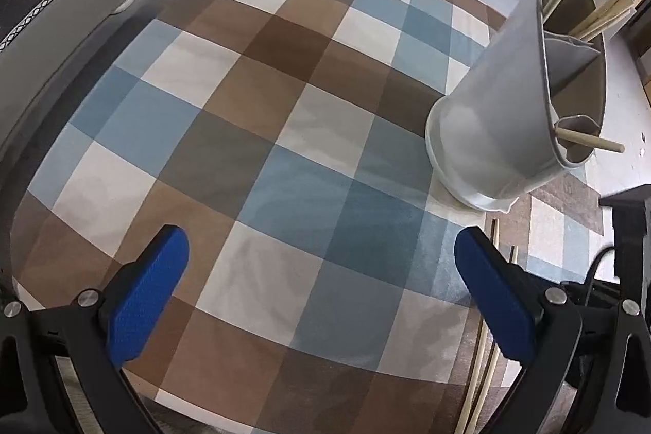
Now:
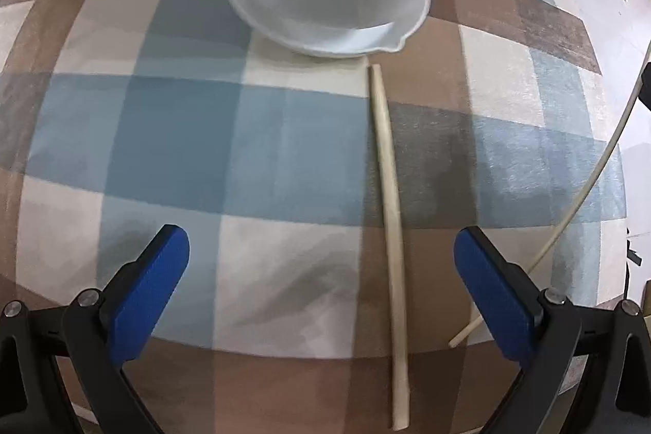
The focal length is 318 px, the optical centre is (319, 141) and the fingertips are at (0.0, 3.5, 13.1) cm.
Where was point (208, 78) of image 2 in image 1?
[405, 200]
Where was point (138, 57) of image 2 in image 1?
[357, 166]
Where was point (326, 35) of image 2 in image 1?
[475, 195]
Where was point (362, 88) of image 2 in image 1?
[483, 229]
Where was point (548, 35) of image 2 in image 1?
[577, 206]
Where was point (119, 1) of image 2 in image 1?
[336, 108]
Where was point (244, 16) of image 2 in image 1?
[434, 164]
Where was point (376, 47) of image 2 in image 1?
[498, 209]
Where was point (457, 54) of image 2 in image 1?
[527, 215]
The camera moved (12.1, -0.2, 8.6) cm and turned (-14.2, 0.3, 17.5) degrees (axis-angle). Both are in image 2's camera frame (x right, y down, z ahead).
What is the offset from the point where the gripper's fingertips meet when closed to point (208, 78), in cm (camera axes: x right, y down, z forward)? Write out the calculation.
Match in image 1: (405, 200)
Lens distortion: small
Corrected for the turn = (405, 200) rotated by (14.2, -0.3, -17.5) degrees = (405, 94)
Parallax in x = 405 - 208 = 197 px
Pixels from centre = 405 - 319 = 86 px
Depth = (focal length × move right - pixels from centre × move ahead) / parallax = (318 × 12.1 - 86 × 8.6) / 197 = (3847.8 - 739.6) / 197 = 3108.2 / 197 = 15.8 cm
Right of the camera ≈ -5.8 cm
Down from the camera ≈ -3.3 cm
From the fingertips = (right, down, depth) - fingertips = (-5.8, -3.3, 15.8) - (0.0, 3.5, 13.1) = (-5.8, -6.8, 2.7) cm
Would the fingertips close on that exact spot? no
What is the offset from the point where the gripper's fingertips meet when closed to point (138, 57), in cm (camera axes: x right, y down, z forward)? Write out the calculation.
Match in image 1: (357, 166)
Lens distortion: too large to triangulate
Estimated depth ≈ 14.8 cm
Right of the camera ≈ -9.9 cm
Down from the camera ≈ -4.6 cm
From the fingertips = (right, down, depth) - fingertips = (-9.9, -4.6, 14.8) - (0.0, 3.5, 13.1) = (-9.9, -8.1, 1.7) cm
Would the fingertips close on that exact spot? no
